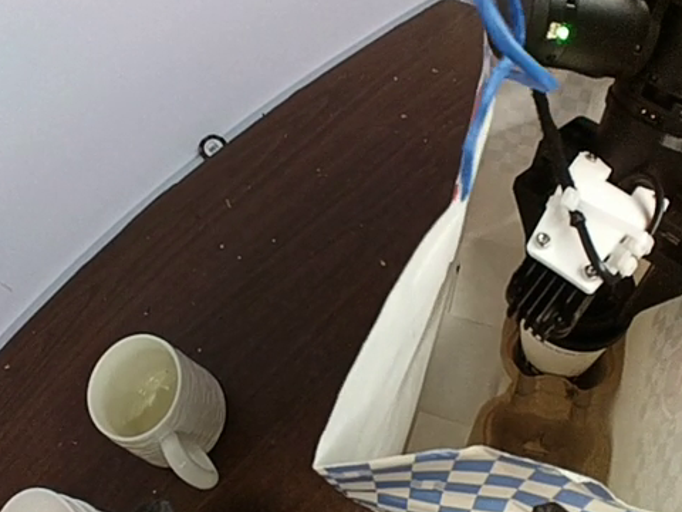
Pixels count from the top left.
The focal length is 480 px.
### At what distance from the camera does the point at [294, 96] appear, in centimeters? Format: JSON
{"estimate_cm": 65.4}

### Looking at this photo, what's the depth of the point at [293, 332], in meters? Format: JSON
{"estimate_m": 0.446}

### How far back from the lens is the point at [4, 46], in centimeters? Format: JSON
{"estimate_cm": 36.6}

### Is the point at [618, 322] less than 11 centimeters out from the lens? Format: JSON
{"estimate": false}

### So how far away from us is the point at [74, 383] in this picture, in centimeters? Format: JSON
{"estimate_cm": 44.8}

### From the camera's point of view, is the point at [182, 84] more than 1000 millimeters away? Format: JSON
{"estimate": false}

